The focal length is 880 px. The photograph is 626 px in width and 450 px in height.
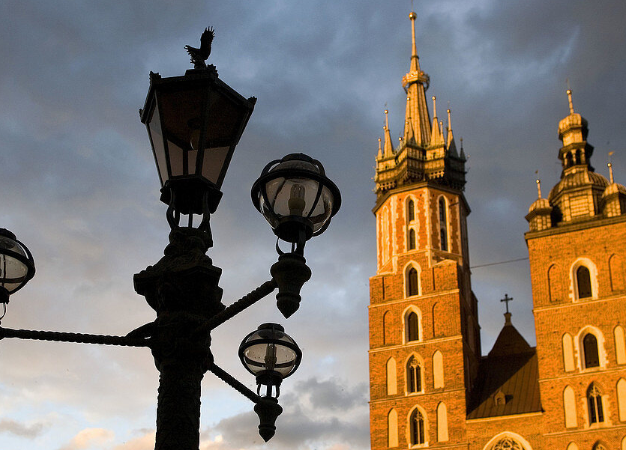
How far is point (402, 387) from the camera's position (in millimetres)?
37853

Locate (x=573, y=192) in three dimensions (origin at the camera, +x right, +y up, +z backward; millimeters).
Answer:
(12129, 1504, -40971)

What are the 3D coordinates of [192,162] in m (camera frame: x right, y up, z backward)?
(-0.76, 0.39, -5.49)

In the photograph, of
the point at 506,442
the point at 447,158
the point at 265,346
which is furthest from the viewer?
the point at 447,158

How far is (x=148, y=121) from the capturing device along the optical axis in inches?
219

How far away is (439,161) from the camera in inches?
1741

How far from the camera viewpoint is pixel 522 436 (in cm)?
3574

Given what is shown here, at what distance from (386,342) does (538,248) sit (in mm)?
8010

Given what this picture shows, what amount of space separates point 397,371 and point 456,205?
928 centimetres

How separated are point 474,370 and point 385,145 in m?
13.1

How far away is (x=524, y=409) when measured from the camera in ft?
120

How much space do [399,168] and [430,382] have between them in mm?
11692

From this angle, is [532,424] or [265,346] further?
[532,424]

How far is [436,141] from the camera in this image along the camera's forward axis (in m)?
45.4

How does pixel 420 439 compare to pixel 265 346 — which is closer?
pixel 265 346

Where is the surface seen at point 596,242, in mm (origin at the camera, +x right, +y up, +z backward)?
(12375, -784, -38403)

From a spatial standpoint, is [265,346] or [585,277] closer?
[265,346]

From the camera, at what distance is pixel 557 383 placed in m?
36.1

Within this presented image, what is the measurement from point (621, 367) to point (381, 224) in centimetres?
1332

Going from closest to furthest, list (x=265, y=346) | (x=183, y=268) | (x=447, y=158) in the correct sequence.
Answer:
(x=183, y=268) → (x=265, y=346) → (x=447, y=158)

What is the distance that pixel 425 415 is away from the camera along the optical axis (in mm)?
37120

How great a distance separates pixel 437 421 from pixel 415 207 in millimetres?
10660

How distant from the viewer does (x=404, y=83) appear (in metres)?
50.6
